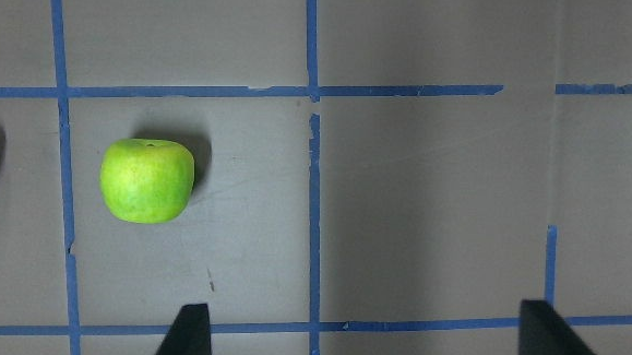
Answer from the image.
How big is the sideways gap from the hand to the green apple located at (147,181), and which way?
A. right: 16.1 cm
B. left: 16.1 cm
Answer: B
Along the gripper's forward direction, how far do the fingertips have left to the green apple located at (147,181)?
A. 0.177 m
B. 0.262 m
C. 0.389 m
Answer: B
